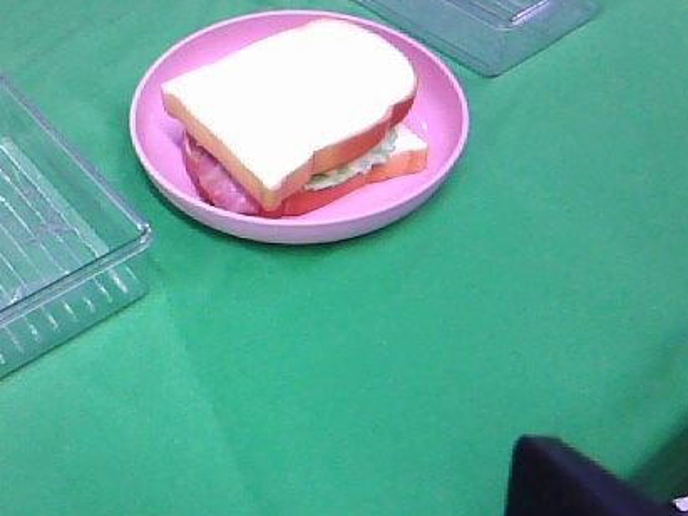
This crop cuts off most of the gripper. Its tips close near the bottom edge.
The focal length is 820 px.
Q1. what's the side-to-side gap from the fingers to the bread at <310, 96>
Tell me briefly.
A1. From here, 4.9 cm to the right.

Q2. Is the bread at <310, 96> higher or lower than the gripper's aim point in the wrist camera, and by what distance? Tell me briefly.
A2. 0.1 cm up relative to the gripper axis.

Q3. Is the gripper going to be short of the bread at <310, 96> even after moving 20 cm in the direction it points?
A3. Yes.

